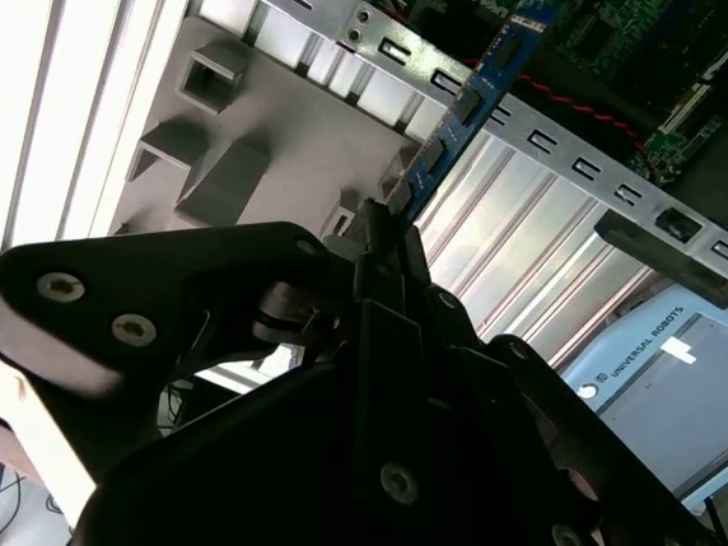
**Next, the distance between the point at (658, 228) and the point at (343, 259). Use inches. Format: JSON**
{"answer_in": 6.2}

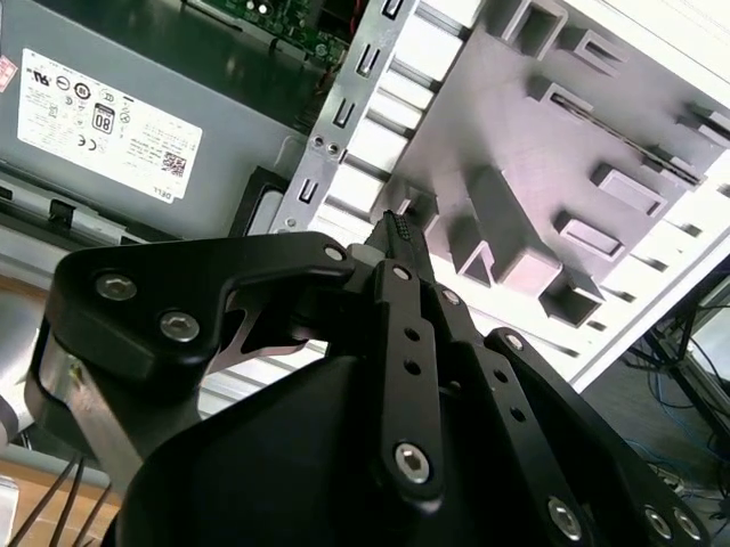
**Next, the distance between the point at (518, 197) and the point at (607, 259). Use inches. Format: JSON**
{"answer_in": 3.8}

